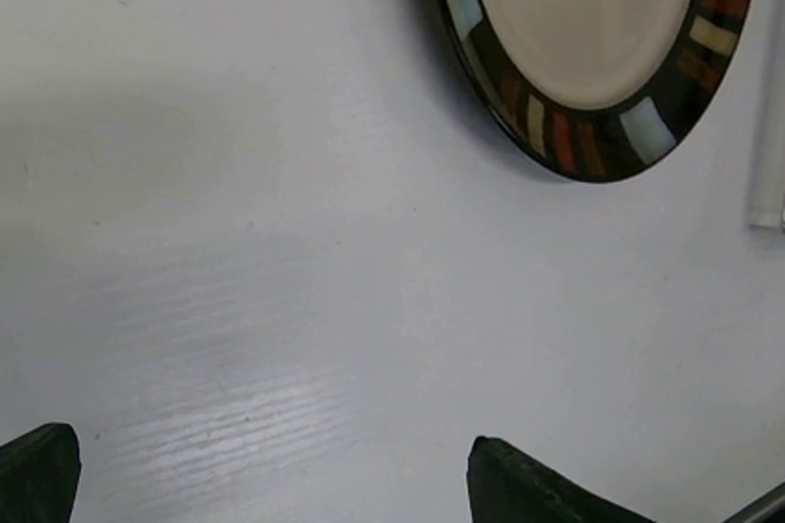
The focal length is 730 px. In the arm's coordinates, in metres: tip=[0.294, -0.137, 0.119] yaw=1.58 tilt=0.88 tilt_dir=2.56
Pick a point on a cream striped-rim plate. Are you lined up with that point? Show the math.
Cream striped-rim plate: pixel (594, 28)
Spot straight below the gripper: (97, 363)
Gap right in the image ≈ 0.226 m
Gap up in the image ≈ 0.134 m
Image right, in the arm's axes = (cos(yaw), sin(yaw)) = (cos(1.58), sin(1.58)) = (-0.009, 1.000)
Image up, in the arm's axes = (-sin(yaw), cos(yaw)) = (-1.000, -0.009)
Move = gap right × image right + gap up × image up = 0.226 × (-0.009, 1.000) + 0.134 × (-1.000, -0.009) = (-0.136, 0.225) m
New position = tip + move = (0.294, -0.137) + (-0.136, 0.225) = (0.158, 0.088) m
Distance to move = √((-0.136)² + 0.225²) = 0.263 m
Lined up (within 0.02 m)? 0.263 ≥ 0.02, so no
